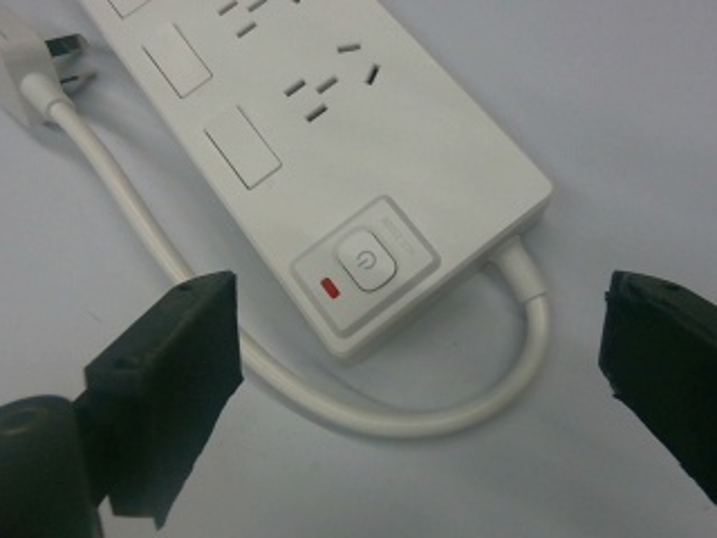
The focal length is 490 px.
I'd like the distance from the camera to the plug near (7,59).
173 mm
Does the spot at pixel (579,95) appear closer to the camera than the spot at pixel (693,308) in this picture?
no
Let me know the depth of the spot at pixel (583,209).
167 mm
How much is the distance from the plug near (7,59) to the spot at pixel (691,140)?
242 mm
